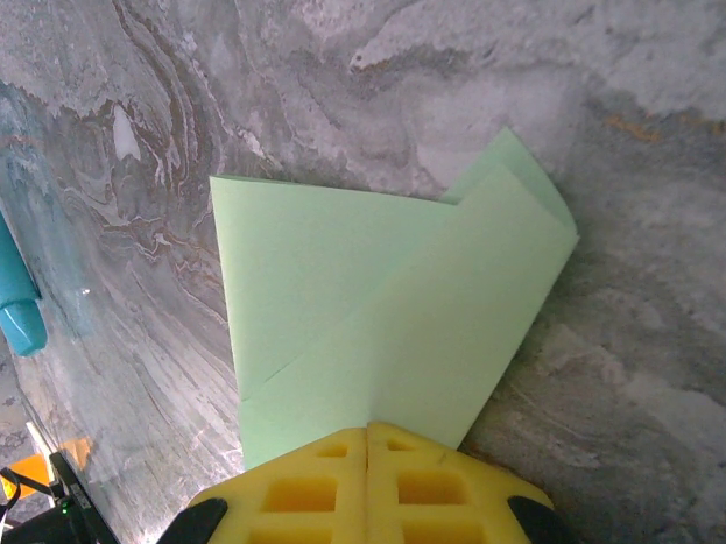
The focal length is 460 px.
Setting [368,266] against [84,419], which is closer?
[368,266]

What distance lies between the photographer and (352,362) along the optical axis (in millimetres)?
93

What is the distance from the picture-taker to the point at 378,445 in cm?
7.9

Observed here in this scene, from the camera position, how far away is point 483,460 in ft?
0.25

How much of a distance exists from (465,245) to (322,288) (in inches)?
1.43

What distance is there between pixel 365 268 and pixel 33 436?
731 mm

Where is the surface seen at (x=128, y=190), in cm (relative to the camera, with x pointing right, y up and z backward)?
(-8.3, 2.9, -16.0)

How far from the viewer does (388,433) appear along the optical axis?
8.5cm

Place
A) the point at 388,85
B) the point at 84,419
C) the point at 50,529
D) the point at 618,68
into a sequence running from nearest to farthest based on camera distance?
the point at 618,68 → the point at 388,85 → the point at 84,419 → the point at 50,529

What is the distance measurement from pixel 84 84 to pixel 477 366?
0.572 ft

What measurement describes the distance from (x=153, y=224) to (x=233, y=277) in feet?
0.17

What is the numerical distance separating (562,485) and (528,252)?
3.5 centimetres

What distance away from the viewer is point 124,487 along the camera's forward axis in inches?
11.28

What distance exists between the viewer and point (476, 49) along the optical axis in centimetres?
6.0

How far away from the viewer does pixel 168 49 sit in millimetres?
117

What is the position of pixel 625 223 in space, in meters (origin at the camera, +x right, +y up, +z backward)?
(0.031, 0.006, -0.053)

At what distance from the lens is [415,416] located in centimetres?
8.4

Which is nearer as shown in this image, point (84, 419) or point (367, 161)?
point (367, 161)

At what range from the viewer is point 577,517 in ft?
0.22

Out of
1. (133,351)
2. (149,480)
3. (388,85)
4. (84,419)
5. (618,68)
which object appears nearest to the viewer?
(618,68)

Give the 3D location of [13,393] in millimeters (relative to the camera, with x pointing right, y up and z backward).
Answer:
(-487, -169, -626)

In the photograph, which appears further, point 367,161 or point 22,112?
point 22,112

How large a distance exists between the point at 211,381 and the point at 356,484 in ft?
0.31
